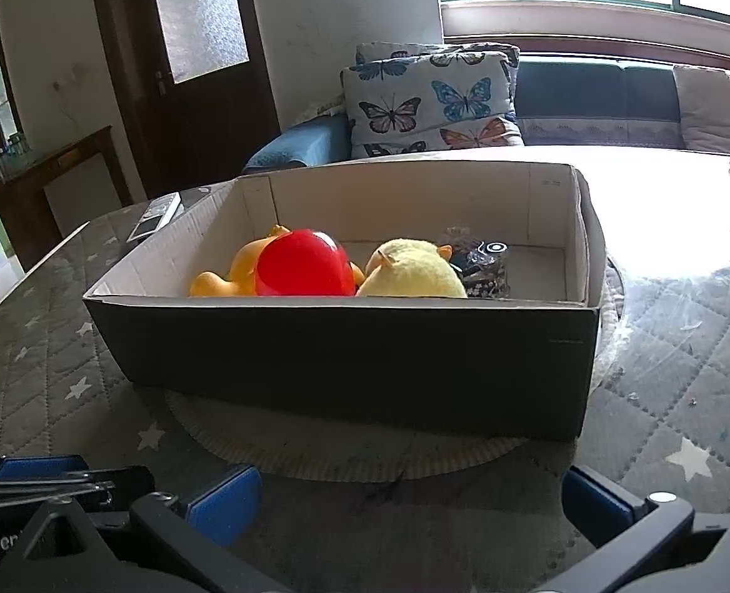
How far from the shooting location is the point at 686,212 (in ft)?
1.193

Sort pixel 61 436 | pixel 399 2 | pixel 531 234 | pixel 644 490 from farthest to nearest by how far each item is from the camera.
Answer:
pixel 399 2 > pixel 531 234 > pixel 61 436 > pixel 644 490

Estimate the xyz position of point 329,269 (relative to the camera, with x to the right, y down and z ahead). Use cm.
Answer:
(-1.8, -1.4, 23.5)

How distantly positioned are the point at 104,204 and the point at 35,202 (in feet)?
1.811

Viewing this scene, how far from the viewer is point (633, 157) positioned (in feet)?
1.662

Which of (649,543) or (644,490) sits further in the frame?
(644,490)

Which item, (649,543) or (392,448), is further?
(392,448)

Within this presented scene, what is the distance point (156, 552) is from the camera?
2.72 inches

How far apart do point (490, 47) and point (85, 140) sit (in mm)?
1960

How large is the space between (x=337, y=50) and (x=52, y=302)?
1762mm

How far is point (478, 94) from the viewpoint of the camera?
149.9 cm

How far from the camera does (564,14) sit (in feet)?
6.519

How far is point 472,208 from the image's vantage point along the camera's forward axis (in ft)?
1.105

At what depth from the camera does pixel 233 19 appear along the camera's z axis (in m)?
2.074

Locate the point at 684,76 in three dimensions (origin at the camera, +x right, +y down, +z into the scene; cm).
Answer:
(125.7, -96.3, 142.1)

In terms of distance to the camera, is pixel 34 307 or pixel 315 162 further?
pixel 315 162

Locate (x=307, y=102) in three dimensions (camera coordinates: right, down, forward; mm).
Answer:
(-273, -881, 1975)

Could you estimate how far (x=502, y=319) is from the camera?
0.161 metres

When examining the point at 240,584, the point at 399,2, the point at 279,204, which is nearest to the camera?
the point at 240,584

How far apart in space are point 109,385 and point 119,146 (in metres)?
2.427

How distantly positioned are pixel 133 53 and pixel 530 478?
2.678 m

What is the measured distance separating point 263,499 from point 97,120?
264.4cm

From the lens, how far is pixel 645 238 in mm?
329
